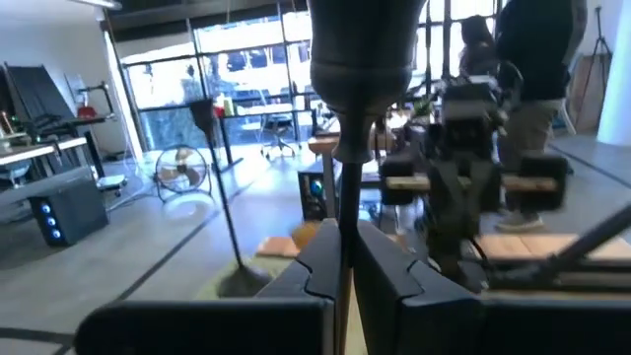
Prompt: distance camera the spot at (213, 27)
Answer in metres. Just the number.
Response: 4.33

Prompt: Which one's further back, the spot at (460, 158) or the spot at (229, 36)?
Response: spot at (229, 36)

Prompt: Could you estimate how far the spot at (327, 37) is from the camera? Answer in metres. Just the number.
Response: 0.08

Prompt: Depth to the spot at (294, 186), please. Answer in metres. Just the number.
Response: 3.71

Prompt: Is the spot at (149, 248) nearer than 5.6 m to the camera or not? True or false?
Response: True.

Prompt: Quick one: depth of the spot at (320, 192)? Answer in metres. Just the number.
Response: 2.51

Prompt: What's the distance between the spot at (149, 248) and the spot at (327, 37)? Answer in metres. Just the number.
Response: 3.02

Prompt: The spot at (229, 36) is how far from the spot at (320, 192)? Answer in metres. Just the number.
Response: 3.01

